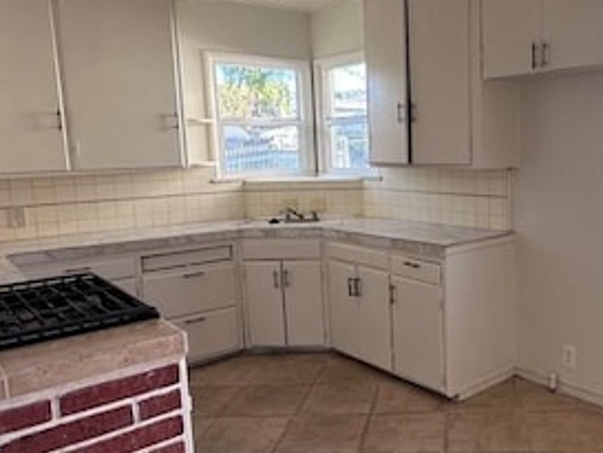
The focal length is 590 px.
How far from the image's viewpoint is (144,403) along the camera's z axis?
170 centimetres

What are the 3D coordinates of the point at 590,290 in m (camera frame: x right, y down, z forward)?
(1.45, 0.33, 2.72)

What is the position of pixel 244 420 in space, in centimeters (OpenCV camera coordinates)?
(-24, 96, 310)

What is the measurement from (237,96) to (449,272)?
92.4 inches

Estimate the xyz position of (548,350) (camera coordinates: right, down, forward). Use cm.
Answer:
(134, 68, 300)

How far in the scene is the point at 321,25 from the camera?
15.2 ft

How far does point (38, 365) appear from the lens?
1572 millimetres

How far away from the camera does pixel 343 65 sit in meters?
4.58

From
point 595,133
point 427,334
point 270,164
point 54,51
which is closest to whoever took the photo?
point 595,133

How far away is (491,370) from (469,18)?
6.19ft

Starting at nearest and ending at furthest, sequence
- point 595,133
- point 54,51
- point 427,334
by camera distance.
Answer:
point 595,133 → point 427,334 → point 54,51

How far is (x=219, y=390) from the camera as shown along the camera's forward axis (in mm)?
3521

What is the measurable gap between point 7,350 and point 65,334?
124 millimetres

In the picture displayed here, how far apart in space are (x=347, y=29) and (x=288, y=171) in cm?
117

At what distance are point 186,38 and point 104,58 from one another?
789mm

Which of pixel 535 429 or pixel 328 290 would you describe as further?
pixel 328 290

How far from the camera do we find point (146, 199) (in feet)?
13.9

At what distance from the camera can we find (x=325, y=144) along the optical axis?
477cm

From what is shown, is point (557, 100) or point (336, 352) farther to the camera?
point (336, 352)

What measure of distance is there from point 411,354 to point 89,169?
2.11 meters

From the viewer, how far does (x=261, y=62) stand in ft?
15.2

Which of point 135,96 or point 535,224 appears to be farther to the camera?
point 135,96

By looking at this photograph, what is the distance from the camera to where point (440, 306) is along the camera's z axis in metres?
2.95
